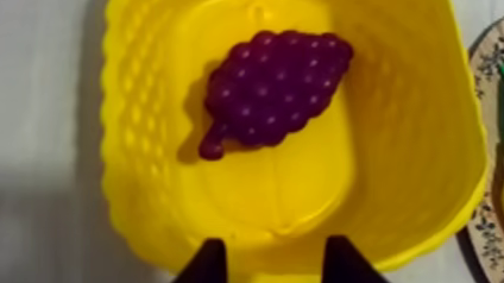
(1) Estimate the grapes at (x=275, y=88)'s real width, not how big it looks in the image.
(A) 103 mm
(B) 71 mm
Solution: (B) 71 mm
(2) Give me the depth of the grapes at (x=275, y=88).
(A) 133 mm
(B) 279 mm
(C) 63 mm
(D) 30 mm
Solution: (B) 279 mm
